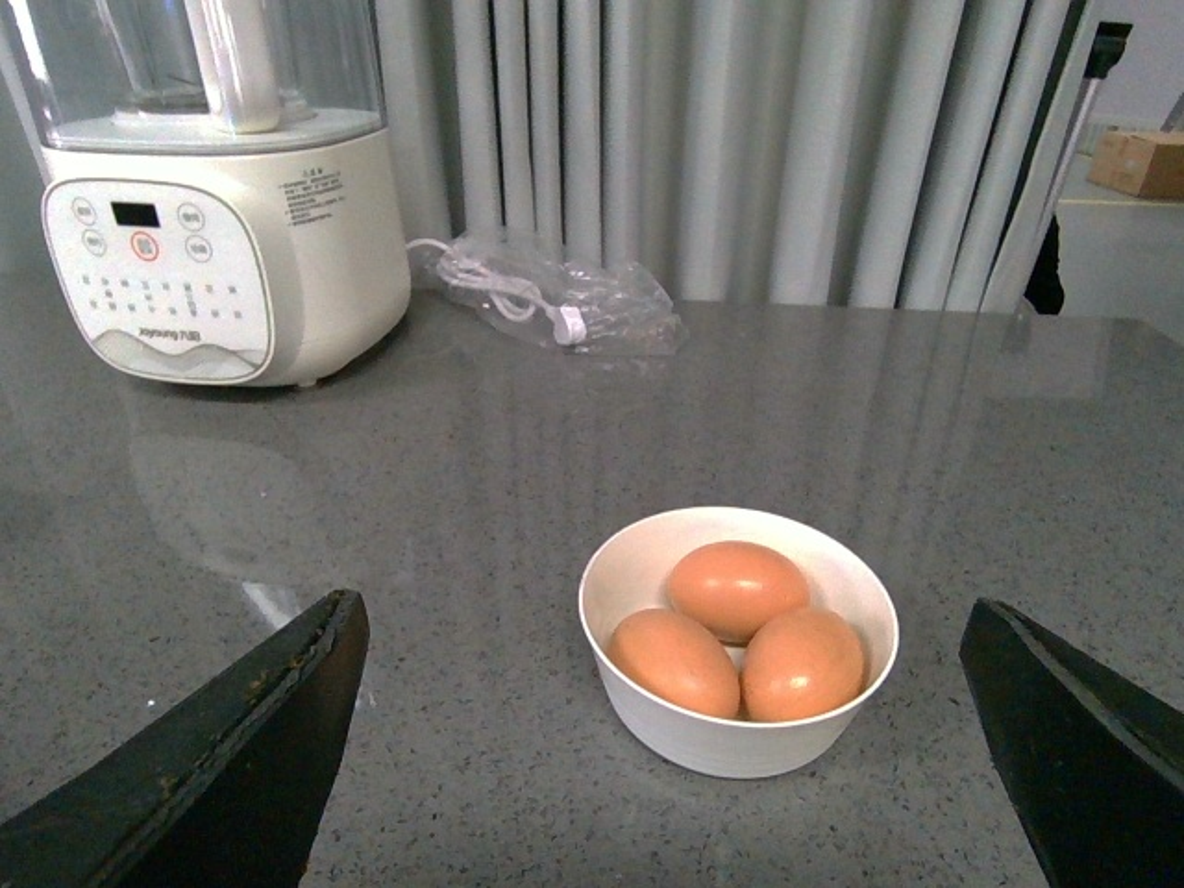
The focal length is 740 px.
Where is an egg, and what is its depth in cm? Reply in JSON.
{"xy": [659, 646], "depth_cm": 26.5}
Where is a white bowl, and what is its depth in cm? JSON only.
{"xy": [626, 572], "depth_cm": 31.3}
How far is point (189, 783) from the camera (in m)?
0.06
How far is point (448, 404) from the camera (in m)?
0.52
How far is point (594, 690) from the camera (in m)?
0.30
